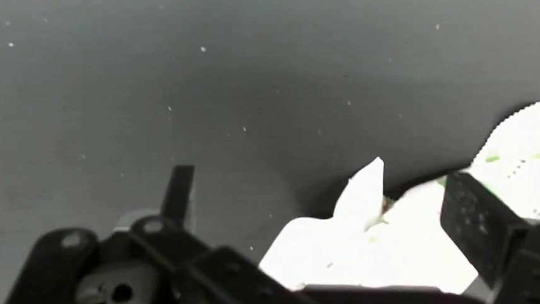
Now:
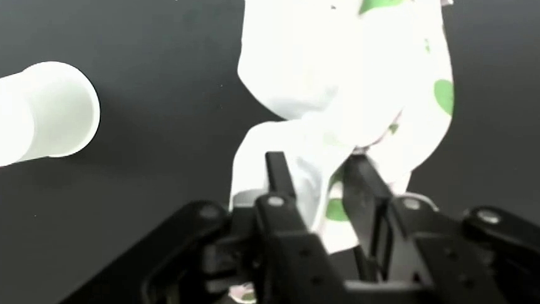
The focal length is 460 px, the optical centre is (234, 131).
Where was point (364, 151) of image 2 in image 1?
moved
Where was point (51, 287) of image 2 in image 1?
out of view
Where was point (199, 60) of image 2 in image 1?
[28, 246]
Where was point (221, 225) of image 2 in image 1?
on the gripper
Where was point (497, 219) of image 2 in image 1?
on the gripper
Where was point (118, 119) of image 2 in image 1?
out of view
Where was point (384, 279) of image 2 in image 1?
on the gripper
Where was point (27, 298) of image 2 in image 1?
out of view
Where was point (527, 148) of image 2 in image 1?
out of view
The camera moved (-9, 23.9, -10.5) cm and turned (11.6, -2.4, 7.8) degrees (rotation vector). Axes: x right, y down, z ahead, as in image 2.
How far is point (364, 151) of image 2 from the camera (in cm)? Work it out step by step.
Same point in image 1: it moved, so can't triangulate
Depth by eye ≈ 16.3 cm
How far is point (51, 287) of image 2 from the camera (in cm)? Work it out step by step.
Same point in image 1: out of view, so can't triangulate
Depth by eye ≈ 46.7 cm
